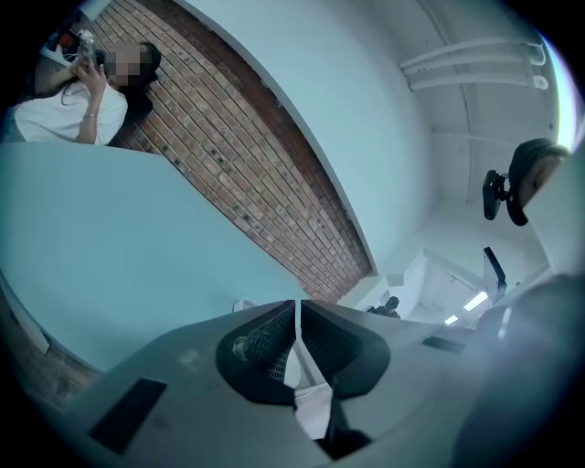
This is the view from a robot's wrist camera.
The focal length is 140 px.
Compute the depth of the spot at 408,229 in camera coordinates. A rough figure will do.
Around 1.48 meters

Of the spot at 180,264 and the spot at 388,137, which lies nearer to the camera?
The spot at 180,264

the depth at the spot at 180,260? A rough figure will do.
Around 0.26 meters

Along the viewing direction, how far away is the spot at 384,238? A rough figure will do.
Around 1.29 meters

